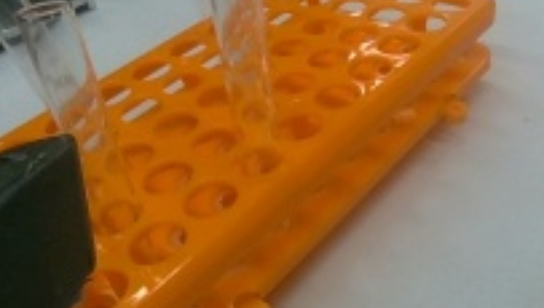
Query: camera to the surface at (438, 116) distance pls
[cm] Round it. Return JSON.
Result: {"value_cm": 26}
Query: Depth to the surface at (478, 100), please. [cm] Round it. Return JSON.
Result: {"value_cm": 29}
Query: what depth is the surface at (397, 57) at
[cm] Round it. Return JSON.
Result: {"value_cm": 24}
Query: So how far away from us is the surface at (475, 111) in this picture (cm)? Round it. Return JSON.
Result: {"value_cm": 28}
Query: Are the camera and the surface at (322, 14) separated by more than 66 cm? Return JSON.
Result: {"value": false}
